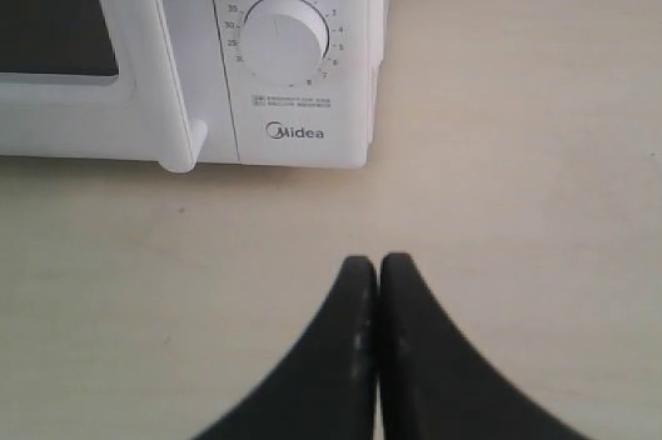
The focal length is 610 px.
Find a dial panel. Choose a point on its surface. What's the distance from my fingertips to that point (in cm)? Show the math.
Where the fingertips would meet: pixel (375, 296), depth ~ 12.0 cm
Dial panel: pixel (288, 9), depth ~ 32.0 cm
Ahead = object depth - fingertip depth = 32.0 - 12.0 = 20.0 cm
Right of the fingertips ~ -4.6 cm
Down from the fingertips ~ -9.6 cm
Total distance = sqrt(ahead**2 + right**2 + down**2) = sqrt(20.0**2 + (-4.6)**2 + (-9.6)**2) = 22.7 cm
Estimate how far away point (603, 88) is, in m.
0.52
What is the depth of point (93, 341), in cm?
31.2
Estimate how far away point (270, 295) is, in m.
0.34
